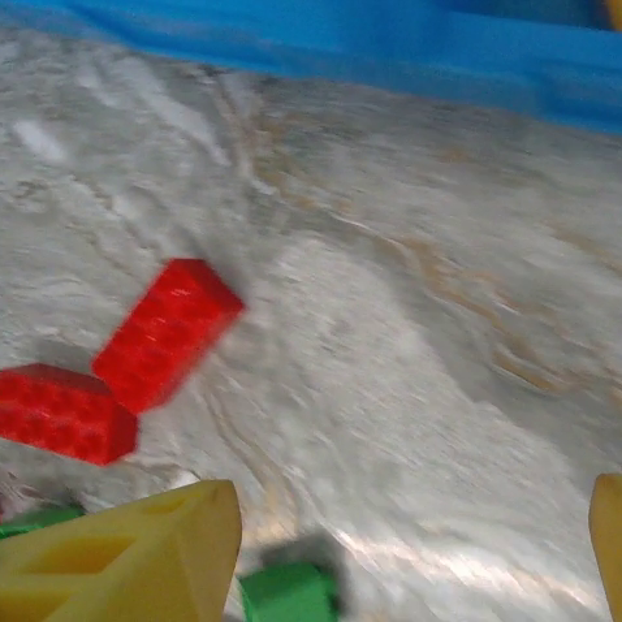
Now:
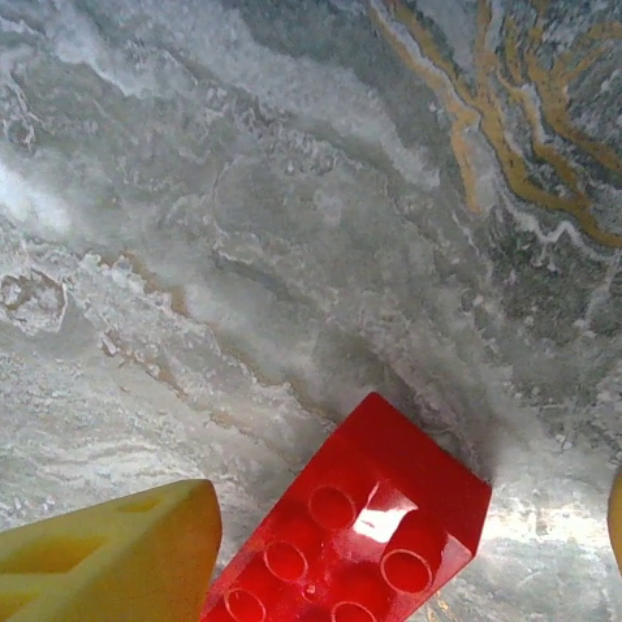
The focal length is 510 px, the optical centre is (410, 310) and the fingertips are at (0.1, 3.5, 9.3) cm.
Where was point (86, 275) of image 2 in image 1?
[66, 184]
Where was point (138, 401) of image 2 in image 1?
[76, 254]
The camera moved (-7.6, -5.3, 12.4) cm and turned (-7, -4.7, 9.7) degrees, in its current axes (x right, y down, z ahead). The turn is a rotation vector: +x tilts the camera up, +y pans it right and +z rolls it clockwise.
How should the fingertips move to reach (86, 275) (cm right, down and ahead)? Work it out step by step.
Match in image 1: (66, 184)
Lens distortion: small
Corrected for the turn = (66, 184) rotated by (7, 4.7, -9.7) degrees = (94, 180)
Disparity in y = 180 - 275 = -95 px
Pixels from centre = 180 - 310 = -130 px
Depth = (focal length * move down - pixels from centre * move ahead) / disparity = (510 * (-5.3) - (-130) * 12.4) / (-95) = (-2703 - (-1612)) / (-95) = -1091 / (-95) = 11.5 cm
Right of the camera = (x - centre x) * depth / focal length = (86 - 410) * 11.5 / 510 = -7.3 cm
Down from the camera = (y - centre y) * depth / focal length = (275 - 310) * 11.5 / 510 = -0.8 cm
Offset = (right, down, depth) - fingertips = (-7.3, -0.8, 11.5) - (0.1, 3.5, 9.3) = (-7.4, -4.3, 2.2) cm
Would the fingertips close on that exact spot? no
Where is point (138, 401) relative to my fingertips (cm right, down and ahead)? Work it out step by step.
Match in image 1: (76, 254)
Lens distortion: small
Corrected for the turn = (76, 254) rotated by (7, 4.7, -9.7) degrees = (119, 247)
Disparity in y = 247 - 401 = -154 px
Pixels from centre = 247 - 310 = -63 px
Depth = (focal length * move down - pixels from centre * move ahead) / disparity = (510 * (-5.3) - (-63) * 12.4) / (-154) = (-2703 - (-781.2)) / (-154) = -1921.8 / (-154) = 12.5 cm
Right of the camera = (x - centre x) * depth / focal length = (138 - 410) * 12.5 / 510 = -6.7 cm
Down from the camera = (y - centre y) * depth / focal length = (401 - 310) * 12.5 / 510 = 2.2 cm
Offset = (right, down, depth) - fingertips = (-6.7, 2.2, 12.5) - (0.1, 3.5, 9.3) = (-6.8, -1.3, 3.2) cm
Would the fingertips close on that exact spot? no
